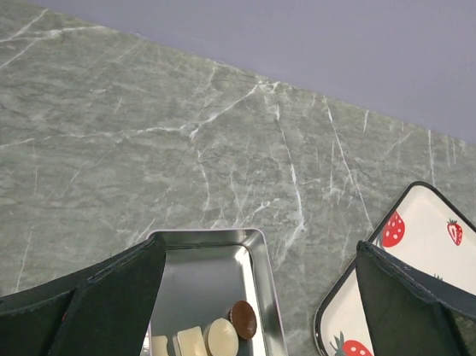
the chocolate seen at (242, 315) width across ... 2.3 centimetres.
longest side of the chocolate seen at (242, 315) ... 3.5 centimetres.
